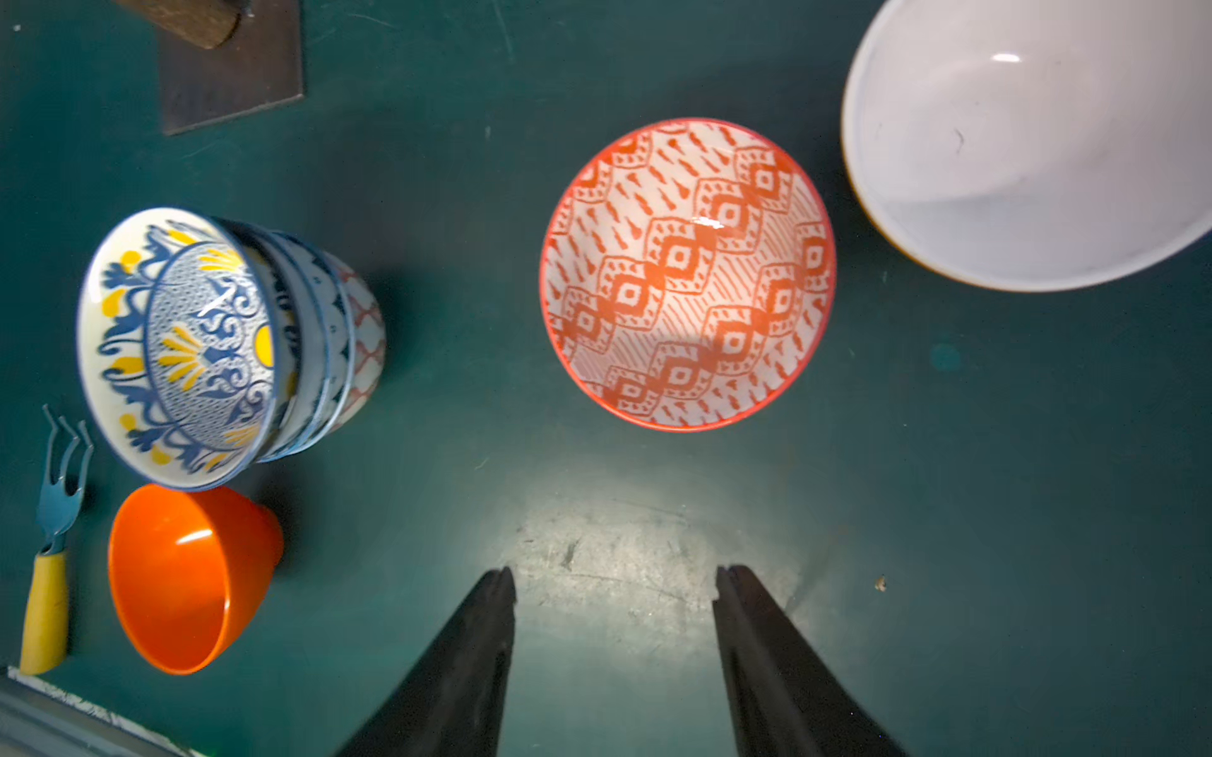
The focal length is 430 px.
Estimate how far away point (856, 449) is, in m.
0.21
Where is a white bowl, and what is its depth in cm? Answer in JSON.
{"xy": [1029, 114], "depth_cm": 18.2}
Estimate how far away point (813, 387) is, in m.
0.21
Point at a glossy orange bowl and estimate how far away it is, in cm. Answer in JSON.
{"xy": [196, 545], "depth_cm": 30.8}
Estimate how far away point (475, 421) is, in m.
0.27
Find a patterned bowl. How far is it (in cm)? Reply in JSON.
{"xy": [688, 266], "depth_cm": 21.4}
